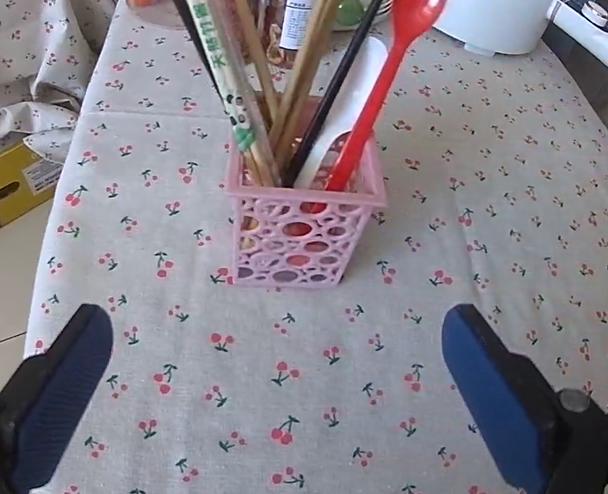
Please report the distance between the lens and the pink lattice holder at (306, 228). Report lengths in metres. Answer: 0.237 m.
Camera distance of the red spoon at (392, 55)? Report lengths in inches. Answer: 8.2 in.
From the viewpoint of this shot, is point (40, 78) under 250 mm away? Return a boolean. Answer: False
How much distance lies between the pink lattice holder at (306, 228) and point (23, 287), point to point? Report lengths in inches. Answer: 20.8 in.
